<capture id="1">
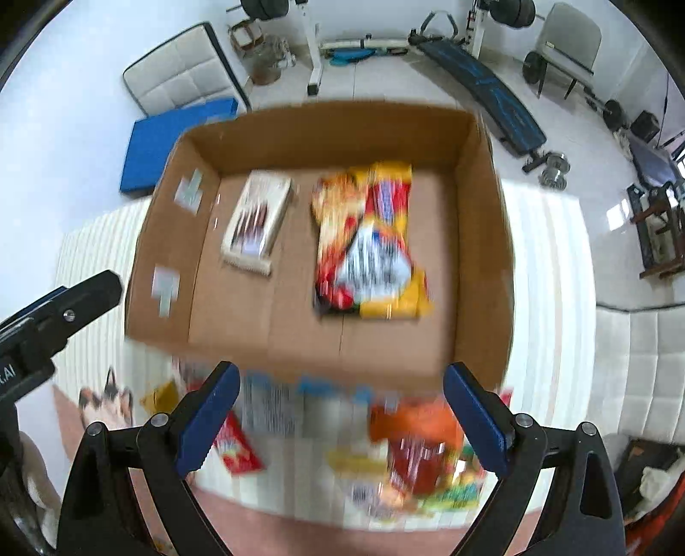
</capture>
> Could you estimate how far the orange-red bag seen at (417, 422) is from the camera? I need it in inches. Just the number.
8.3
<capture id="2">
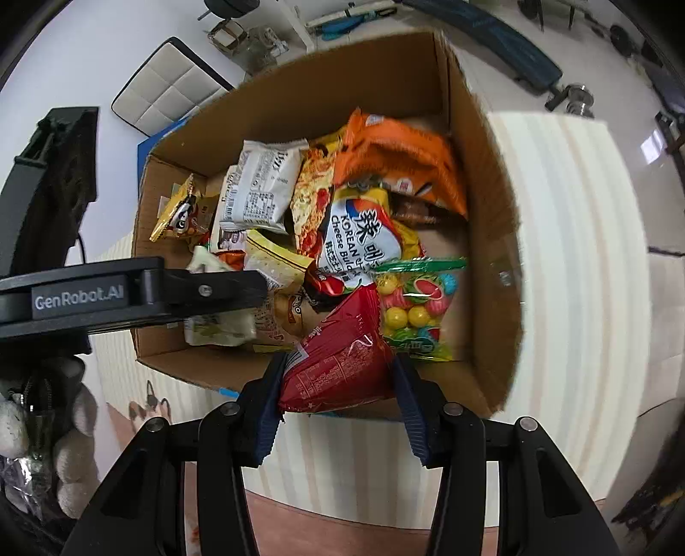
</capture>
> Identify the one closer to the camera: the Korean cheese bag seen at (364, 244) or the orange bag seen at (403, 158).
orange bag
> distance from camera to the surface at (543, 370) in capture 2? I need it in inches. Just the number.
6.7
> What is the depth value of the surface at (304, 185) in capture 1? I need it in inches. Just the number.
11.5
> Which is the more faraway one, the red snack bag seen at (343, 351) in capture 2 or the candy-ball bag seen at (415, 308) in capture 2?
candy-ball bag
